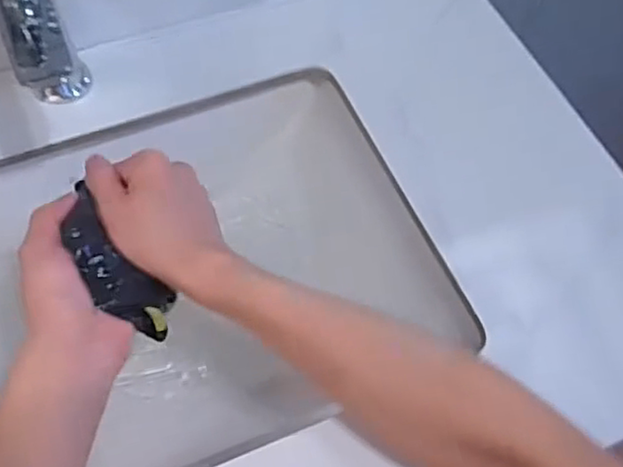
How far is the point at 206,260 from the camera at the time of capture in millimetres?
442

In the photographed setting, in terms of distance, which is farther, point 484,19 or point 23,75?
point 484,19

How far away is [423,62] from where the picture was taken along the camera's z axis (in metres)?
0.614

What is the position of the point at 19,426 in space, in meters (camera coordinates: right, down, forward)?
(-0.168, 0.112, 0.363)

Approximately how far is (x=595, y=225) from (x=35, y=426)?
434 millimetres

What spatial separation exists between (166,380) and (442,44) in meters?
0.400

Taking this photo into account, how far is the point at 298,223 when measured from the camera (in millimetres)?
623

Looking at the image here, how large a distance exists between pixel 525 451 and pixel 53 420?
274 mm

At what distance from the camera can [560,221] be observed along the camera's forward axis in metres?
0.521

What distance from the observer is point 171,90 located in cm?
59.8

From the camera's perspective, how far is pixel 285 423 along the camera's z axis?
20.29 inches

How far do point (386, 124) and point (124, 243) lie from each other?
24.8 centimetres

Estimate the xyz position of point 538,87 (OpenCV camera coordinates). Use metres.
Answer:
(0.203, -0.128, 0.591)

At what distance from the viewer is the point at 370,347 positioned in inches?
15.58

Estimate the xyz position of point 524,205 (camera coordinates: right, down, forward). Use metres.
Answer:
(0.173, -0.022, 0.527)

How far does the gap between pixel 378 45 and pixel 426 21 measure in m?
0.056

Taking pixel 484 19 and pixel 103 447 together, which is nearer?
pixel 103 447

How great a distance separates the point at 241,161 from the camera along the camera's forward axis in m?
0.650

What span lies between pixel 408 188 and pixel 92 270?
254mm

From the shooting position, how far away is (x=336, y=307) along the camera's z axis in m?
0.410

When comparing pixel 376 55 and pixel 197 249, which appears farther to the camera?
pixel 376 55

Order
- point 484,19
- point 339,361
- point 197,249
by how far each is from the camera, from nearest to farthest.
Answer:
point 339,361 < point 197,249 < point 484,19

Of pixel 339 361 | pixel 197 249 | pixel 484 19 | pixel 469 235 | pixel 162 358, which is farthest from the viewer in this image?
pixel 484 19
